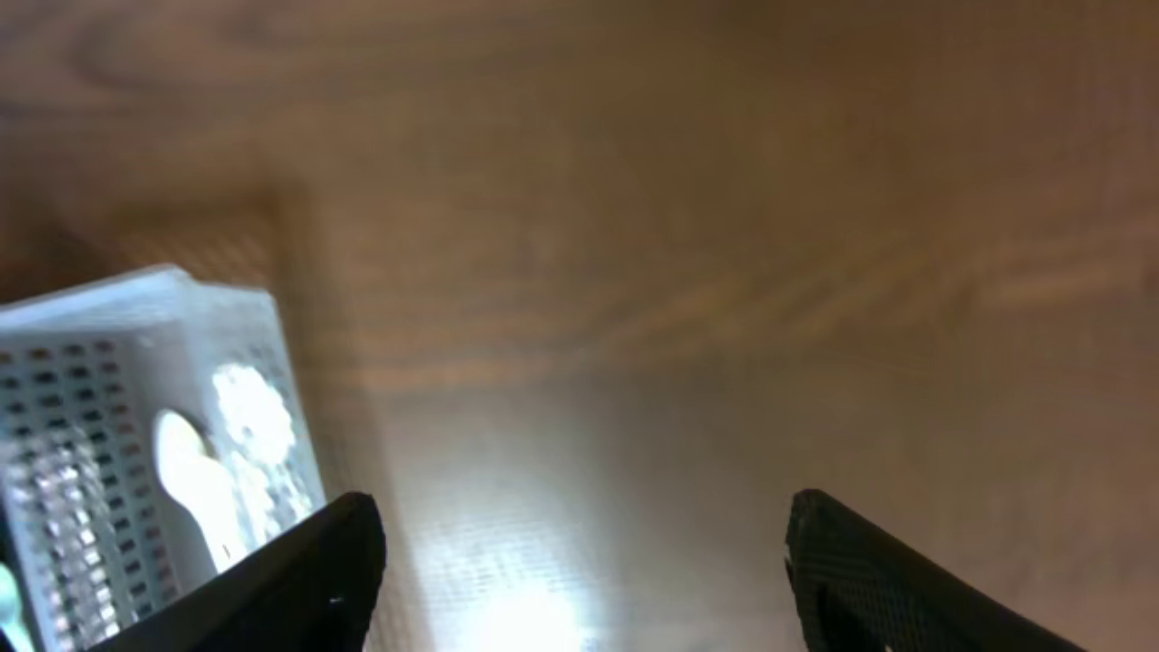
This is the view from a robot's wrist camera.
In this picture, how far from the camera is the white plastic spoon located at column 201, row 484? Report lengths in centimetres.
about 37.0cm
